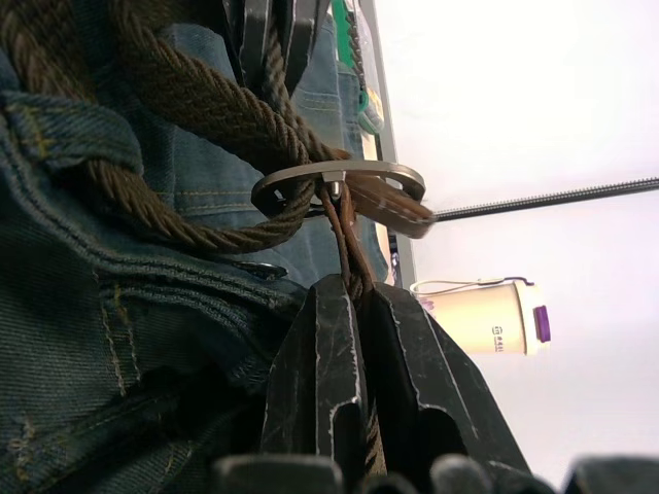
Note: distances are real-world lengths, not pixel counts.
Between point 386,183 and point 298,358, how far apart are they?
49 mm

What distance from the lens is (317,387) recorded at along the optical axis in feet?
0.200

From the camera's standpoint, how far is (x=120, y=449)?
10.6cm

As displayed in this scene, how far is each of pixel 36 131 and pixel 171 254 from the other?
0.121 ft

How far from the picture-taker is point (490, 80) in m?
0.731

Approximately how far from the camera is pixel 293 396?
0.061m

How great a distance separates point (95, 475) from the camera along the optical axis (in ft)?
0.326

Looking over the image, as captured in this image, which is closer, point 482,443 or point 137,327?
point 482,443

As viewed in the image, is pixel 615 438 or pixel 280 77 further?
pixel 615 438

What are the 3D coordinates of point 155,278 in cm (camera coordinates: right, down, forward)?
(-4.3, 0.7, 9.9)

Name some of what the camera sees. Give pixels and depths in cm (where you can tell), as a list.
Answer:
- belt (350,263): 9.6 cm
- buckle ring (340,181)

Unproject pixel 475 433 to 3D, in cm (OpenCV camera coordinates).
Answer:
(2.0, 2.6, 5.7)

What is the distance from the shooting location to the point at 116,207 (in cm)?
9.2

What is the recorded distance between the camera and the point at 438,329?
0.244 feet

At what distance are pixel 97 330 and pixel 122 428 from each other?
2.8 centimetres

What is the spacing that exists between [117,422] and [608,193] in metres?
0.794

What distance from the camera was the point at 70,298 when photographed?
0.095m

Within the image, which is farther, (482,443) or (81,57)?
(81,57)
